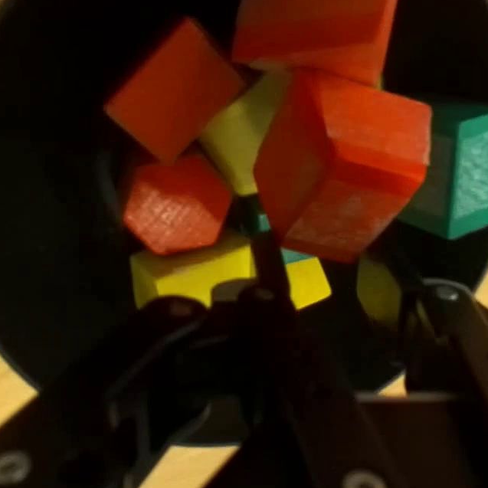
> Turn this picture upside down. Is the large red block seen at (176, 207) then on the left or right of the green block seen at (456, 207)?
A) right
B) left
A
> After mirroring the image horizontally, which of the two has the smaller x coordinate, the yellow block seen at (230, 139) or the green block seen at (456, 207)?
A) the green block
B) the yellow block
A
